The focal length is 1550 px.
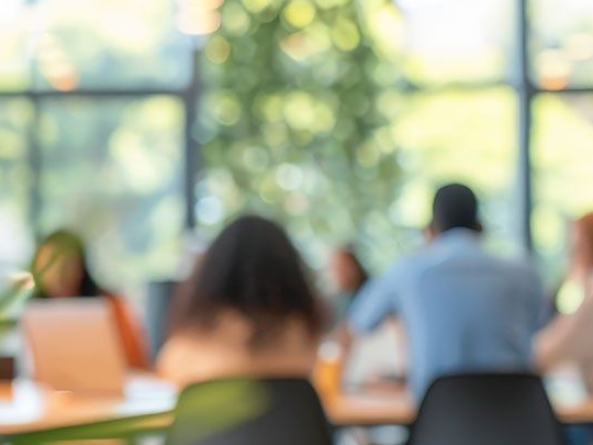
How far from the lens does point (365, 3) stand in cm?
961

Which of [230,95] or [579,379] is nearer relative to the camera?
[579,379]

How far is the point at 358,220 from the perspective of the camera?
9387 millimetres

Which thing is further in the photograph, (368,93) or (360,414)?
(368,93)

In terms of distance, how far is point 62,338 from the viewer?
3.89 meters

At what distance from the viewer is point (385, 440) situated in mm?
6712

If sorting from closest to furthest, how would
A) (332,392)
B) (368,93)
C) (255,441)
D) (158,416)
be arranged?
(158,416) < (255,441) < (332,392) < (368,93)

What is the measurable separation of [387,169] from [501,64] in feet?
4.11

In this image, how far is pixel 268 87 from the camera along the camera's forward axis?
9.39 meters

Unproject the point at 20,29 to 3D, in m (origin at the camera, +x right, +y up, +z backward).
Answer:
(-1.76, 1.23, -9.88)

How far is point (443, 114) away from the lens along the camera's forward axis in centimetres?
992

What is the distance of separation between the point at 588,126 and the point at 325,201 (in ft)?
6.34

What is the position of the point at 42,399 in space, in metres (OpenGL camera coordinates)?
(-0.66, -0.46, -4.00)

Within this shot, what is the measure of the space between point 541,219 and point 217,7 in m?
2.52

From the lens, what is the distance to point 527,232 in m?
10.1

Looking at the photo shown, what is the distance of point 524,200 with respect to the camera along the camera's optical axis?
10.1 m

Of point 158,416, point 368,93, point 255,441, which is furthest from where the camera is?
point 368,93

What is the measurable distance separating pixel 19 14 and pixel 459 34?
112 inches

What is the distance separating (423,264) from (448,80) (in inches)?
234

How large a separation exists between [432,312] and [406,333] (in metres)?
0.17

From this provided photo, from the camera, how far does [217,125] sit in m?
9.54

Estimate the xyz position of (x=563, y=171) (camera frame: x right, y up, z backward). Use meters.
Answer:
(1.75, 0.33, -10.14)

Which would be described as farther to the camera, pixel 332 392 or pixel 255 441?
pixel 332 392
